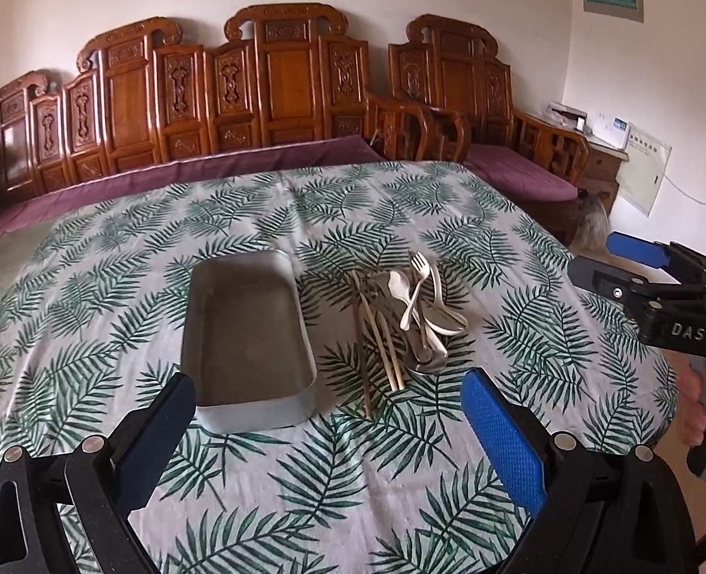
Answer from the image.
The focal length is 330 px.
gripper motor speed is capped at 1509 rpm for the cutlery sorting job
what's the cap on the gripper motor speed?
1509 rpm

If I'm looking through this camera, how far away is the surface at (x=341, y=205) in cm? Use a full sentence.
The range from the camera to the surface at (x=341, y=205) is 61.3 cm.

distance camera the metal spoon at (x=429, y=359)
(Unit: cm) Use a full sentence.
The metal spoon at (x=429, y=359) has a depth from the camera of 34.7 cm.

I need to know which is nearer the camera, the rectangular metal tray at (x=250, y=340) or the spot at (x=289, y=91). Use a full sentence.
Looking at the rectangular metal tray at (x=250, y=340) and the spot at (x=289, y=91), what sits nearer the lens is the rectangular metal tray.

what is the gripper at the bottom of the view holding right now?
nothing, its jaws are open

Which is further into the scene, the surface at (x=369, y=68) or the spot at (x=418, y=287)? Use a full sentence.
Of the surface at (x=369, y=68) and the spot at (x=418, y=287), the more distant from the viewpoint is the surface at (x=369, y=68).

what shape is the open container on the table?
rectangular with rounded corners

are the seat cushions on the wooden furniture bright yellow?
no, they're dark purple

